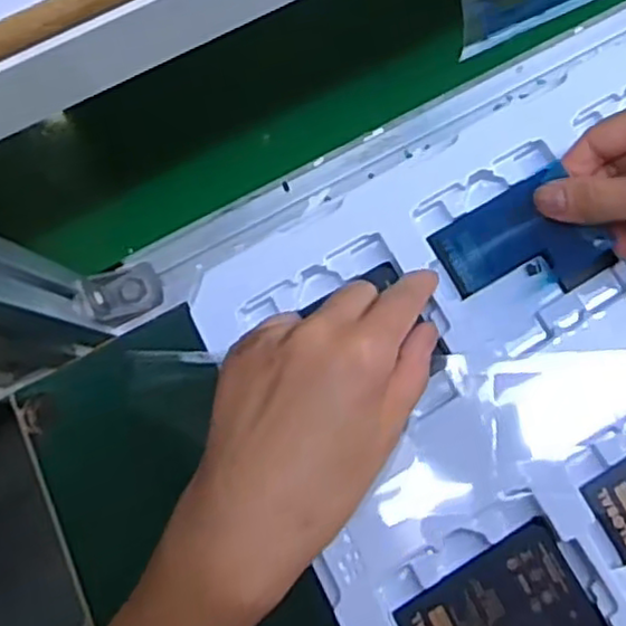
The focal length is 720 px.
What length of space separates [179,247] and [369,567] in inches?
8.83

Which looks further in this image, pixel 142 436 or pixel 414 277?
pixel 142 436

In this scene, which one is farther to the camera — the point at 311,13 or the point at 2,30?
the point at 311,13

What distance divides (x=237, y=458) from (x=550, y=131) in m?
0.224

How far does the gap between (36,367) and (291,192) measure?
17.9cm

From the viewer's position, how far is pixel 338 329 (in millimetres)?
293

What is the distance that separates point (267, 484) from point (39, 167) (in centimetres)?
35.5

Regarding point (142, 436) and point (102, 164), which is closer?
point (142, 436)

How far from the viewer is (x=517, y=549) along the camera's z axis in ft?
1.125

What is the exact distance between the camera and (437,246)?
369mm

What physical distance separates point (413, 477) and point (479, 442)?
0.035m

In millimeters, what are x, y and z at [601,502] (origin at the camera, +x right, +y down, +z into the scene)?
(135, 86, 339)

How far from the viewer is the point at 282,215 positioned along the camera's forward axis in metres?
0.463

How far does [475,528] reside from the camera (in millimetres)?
347

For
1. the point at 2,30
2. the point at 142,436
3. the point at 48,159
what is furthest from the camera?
the point at 48,159

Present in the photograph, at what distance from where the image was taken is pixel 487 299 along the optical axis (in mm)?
366

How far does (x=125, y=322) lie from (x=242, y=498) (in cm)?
20.7

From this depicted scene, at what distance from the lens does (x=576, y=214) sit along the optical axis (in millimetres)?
323

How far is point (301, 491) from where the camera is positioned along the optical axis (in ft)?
0.928

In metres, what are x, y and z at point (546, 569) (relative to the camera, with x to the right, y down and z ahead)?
(0.106, 0.113, 0.339)

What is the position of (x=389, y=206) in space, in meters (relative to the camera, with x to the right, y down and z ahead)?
(0.040, -0.056, 0.372)

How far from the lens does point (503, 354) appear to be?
355 mm

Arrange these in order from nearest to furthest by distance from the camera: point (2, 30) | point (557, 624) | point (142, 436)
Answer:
point (2, 30) < point (557, 624) < point (142, 436)
